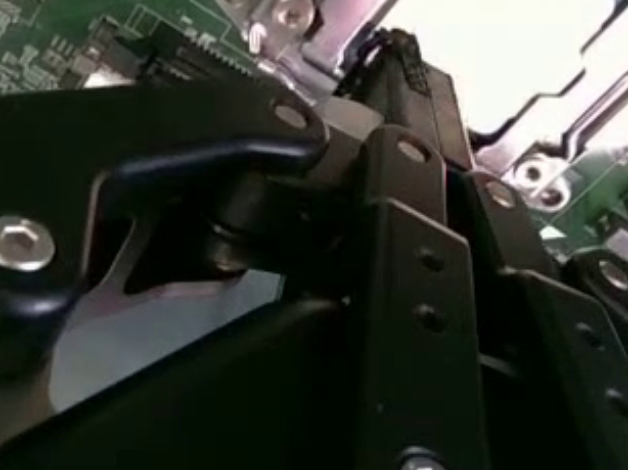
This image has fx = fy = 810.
1. distance from the surface at (565,303) to the cpu at (520,5)?
roughly 87 mm
2. How far does the camera sit from the surface at (543,332)?
roughly 94 mm
3. In this image, is the surface at (410,468) over 200 mm away from the camera? Reply YES or NO.
NO
4. Let me know the depth of the cpu at (520,5).
roughly 165 mm
5. How much distance separates the camera from the surface at (430,330)?
roughly 85 mm
6. Depth of the surface at (146,97) from the viewer?
roughly 104 mm
7. Is it more than 50 mm from the camera to the surface at (565,303)? Reply YES or NO.
YES
8. How far from the surface at (146,97) is the surface at (354,84)?
roughly 68 mm
